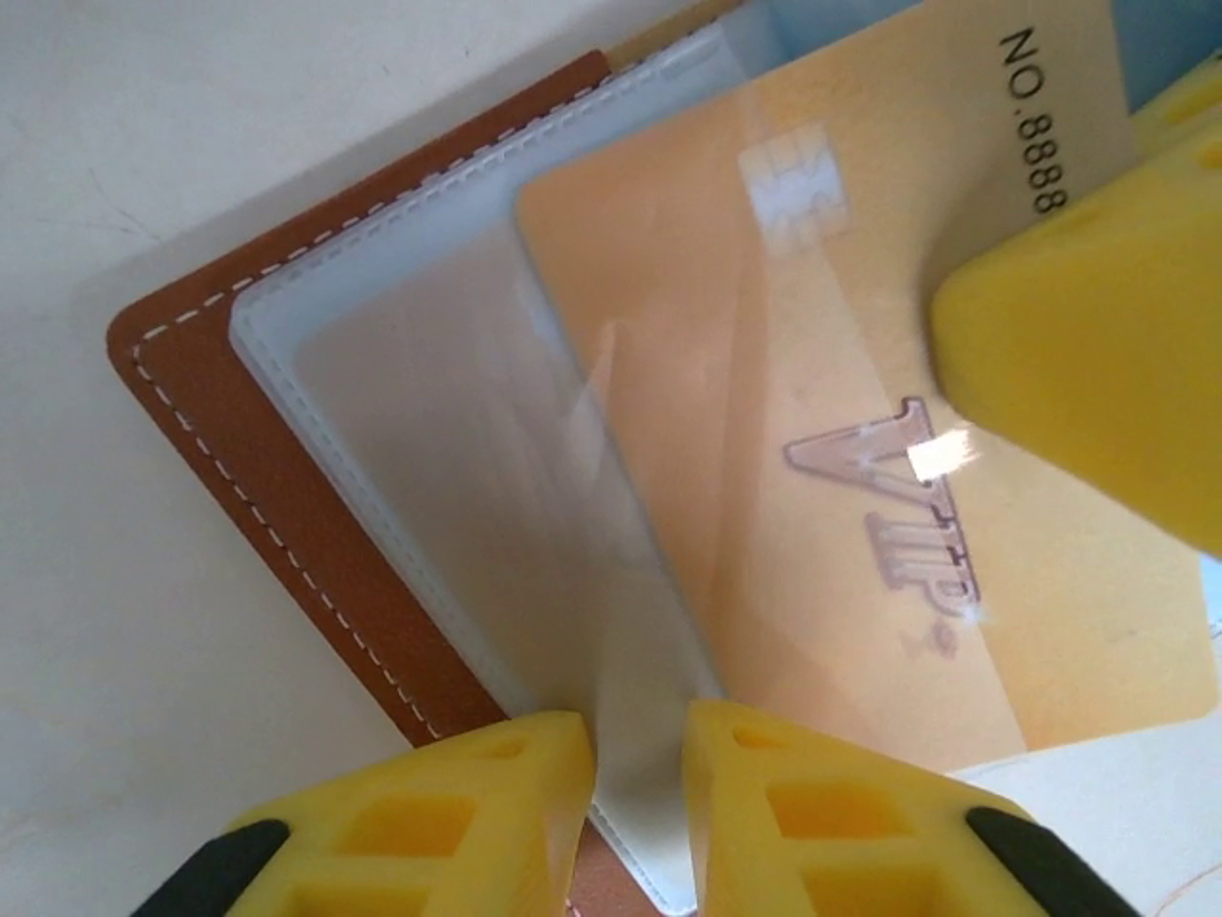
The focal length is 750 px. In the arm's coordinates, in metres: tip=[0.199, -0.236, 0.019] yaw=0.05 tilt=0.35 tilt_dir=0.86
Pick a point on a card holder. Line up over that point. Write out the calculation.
Card holder: pixel (249, 438)
Going straight down, the gripper lands at: (624, 736)
Offset right in the image ≈ -0.041 m
Offset up in the image ≈ 0.039 m
Image right, in the arm's axes = (cos(yaw), sin(yaw)) = (cos(0.05), sin(0.05)) = (0.999, 0.050)
Image up, in the arm's axes = (-sin(yaw), cos(yaw)) = (-0.050, 0.999)
Move = offset right * image right + offset up * image up = -0.041 * (0.999, 0.050) + 0.039 * (-0.050, 0.999) = (-0.043, 0.037) m
Target = tip + move = (0.199, -0.236) + (-0.043, 0.037) = (0.156, -0.199) m
Length of the move = sqrt((-0.043)^2 + 0.037^2) = 0.057 m
Lined up before the move (within 0.02 m)? 0.057 >= 0.02, so no
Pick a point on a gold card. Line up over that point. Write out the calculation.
Gold card: pixel (764, 438)
Going straight down, the gripper lands at: (624, 736)
Offset right in the image ≈ 0.015 m
Offset up in the image ≈ 0.038 m
Image right, in the arm's axes = (cos(yaw), sin(yaw)) = (cos(0.05), sin(0.05)) = (0.999, 0.050)
Image up, in the arm's axes = (-sin(yaw), cos(yaw)) = (-0.050, 0.999)
Move = offset right * image right + offset up * image up = 0.015 * (0.999, 0.050) + 0.038 * (-0.050, 0.999) = (0.013, 0.039) m
Target = tip + move = (0.199, -0.236) + (0.013, 0.039) = (0.212, -0.197) m
Length of the move = sqrt(0.013^2 + 0.039^2) = 0.041 m
Lined up before the move (within 0.02 m)? 0.041 >= 0.02, so no
